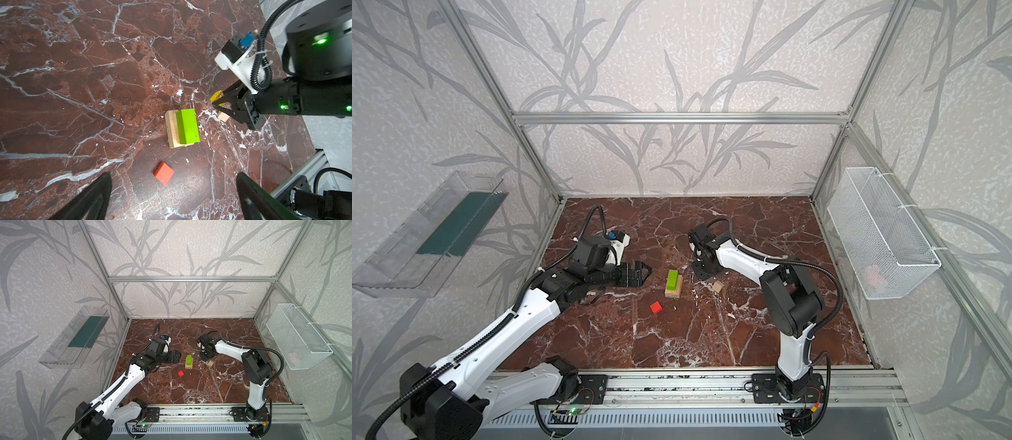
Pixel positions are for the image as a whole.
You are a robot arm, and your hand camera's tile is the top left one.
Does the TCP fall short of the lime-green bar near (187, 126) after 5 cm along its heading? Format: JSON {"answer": true}
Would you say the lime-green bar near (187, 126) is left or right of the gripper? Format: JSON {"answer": "right"}
